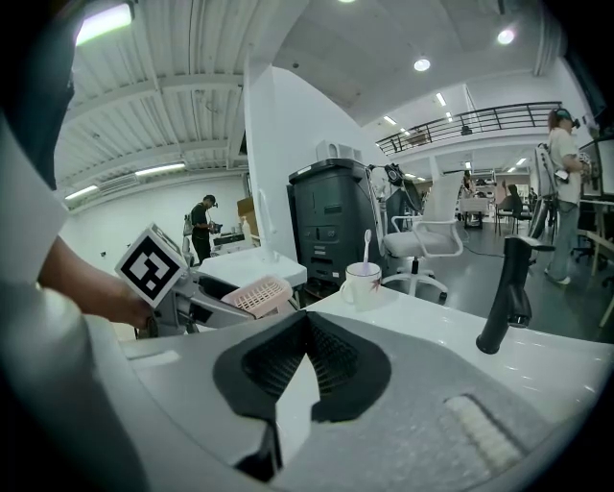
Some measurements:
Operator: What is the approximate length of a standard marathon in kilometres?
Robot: About 42.2 kilometres
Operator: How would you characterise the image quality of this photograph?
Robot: The image is brightly lit but somewhat soft, with strong fisheye distortion and dark corners.
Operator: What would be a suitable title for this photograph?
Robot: Gripper's View of a Busy Workspace
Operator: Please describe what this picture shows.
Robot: A wide-angle view from a gripper shows a white table with a mug holding a toothbrush and a pink slotted tray, in a large bright room with people, an office chair and a large dark bin in the background.
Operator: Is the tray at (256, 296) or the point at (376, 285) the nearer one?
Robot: tray at (256, 296)
